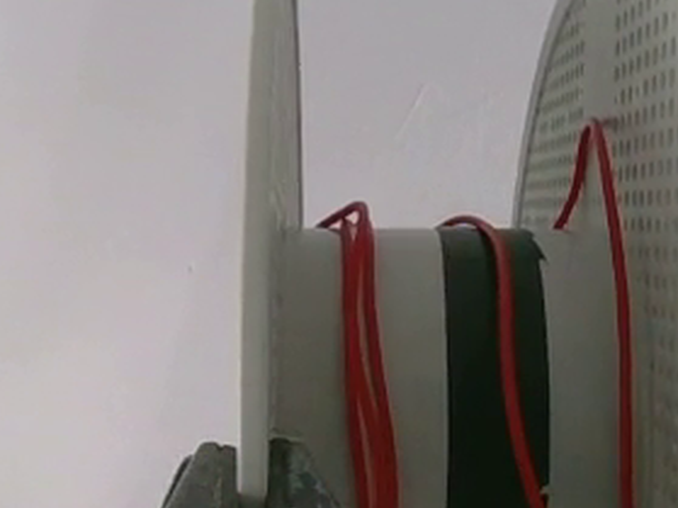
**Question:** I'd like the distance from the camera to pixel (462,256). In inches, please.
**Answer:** 8.2 in.

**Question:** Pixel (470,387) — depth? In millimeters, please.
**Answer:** 198 mm.

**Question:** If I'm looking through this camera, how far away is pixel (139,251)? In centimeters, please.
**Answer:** 79.6 cm.

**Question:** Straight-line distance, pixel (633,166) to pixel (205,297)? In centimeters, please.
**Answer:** 61.5 cm.

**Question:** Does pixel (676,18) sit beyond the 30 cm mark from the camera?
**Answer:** No.

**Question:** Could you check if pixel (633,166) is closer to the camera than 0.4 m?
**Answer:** Yes.

